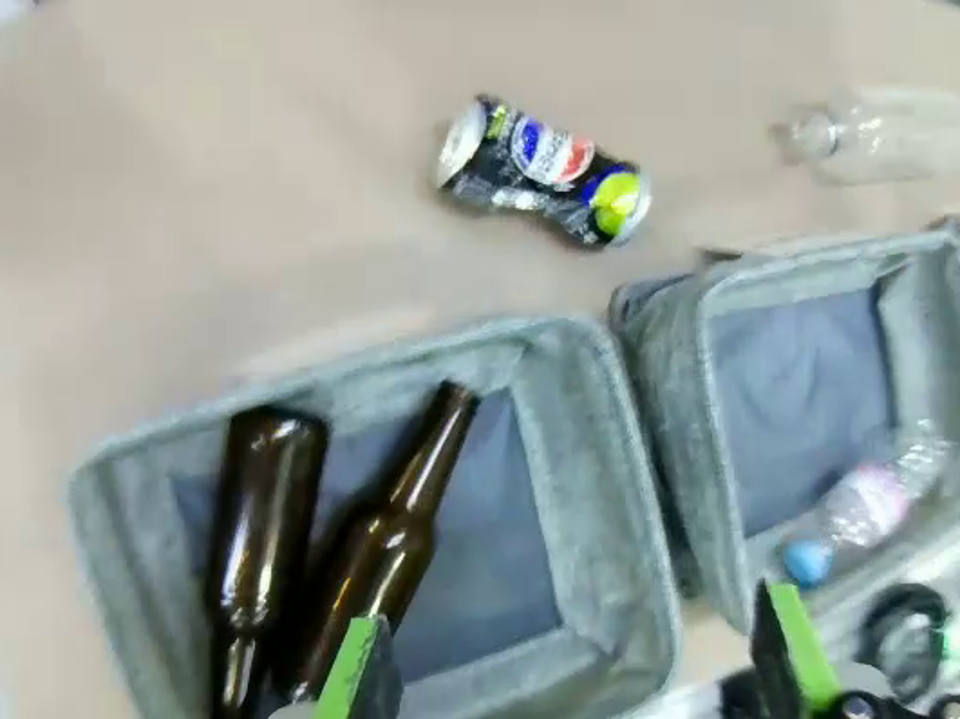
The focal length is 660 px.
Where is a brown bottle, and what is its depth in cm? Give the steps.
Position in the image: (373, 569)
Edges: (342, 526), (426, 568)
Apparent size = sqrt((426 - 342)**2 + (568 - 526)**2) = 94 px
Physical size ~ 5.0 cm
Depth = focal length * physical size / apparent size = 660 * 5.0 / 94 = 35.1 cm
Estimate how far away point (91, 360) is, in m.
0.351
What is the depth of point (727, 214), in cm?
44.5
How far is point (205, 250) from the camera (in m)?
0.365
